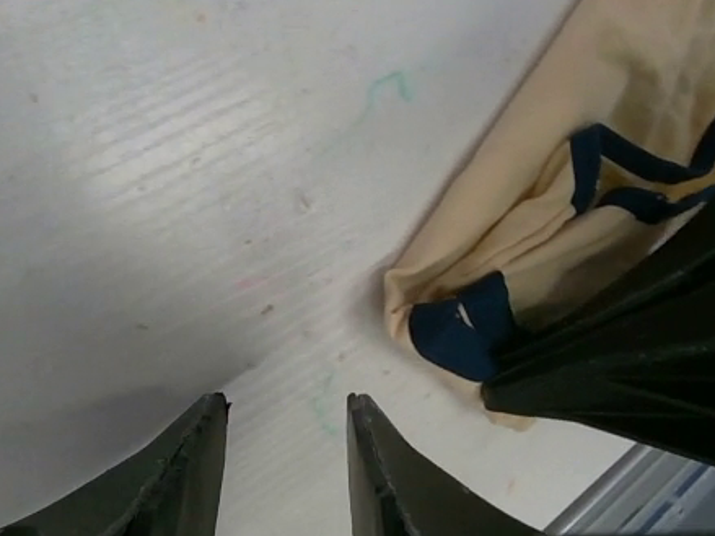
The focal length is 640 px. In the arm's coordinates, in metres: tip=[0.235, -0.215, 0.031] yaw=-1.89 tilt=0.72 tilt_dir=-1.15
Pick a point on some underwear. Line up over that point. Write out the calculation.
Underwear: at (590, 145)
Where the gripper would land: (243, 362)
Gap right in the image ≈ 0.110 m
Gap up in the image ≈ 0.050 m
Image right, in the arm's axes = (cos(yaw), sin(yaw)) = (cos(-1.89), sin(-1.89)) = (-0.314, -0.949)
Image up, in the arm's axes = (-sin(yaw), cos(yaw)) = (0.949, -0.314)
Move = gap right * image right + gap up * image up = 0.110 * (-0.314, -0.949) + 0.050 * (0.949, -0.314) = (0.013, -0.120) m
Target = tip + move = (0.235, -0.215) + (0.013, -0.120) = (0.248, -0.335) m
Length of the move = sqrt(0.013^2 + (-0.120)^2) = 0.121 m
Lined up already (within 0.02 m)? 0.121 >= 0.02, so no
